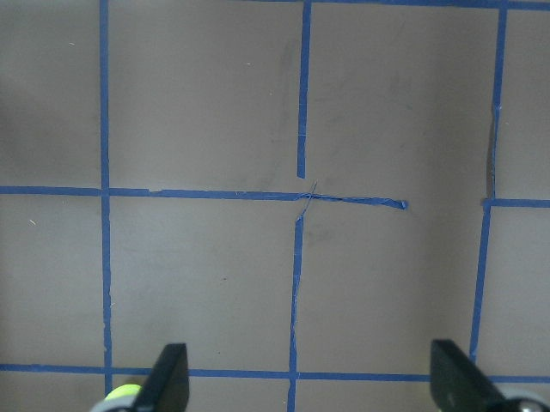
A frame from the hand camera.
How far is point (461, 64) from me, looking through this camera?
480 mm
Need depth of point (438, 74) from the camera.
481 mm
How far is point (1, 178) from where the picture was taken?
491 mm
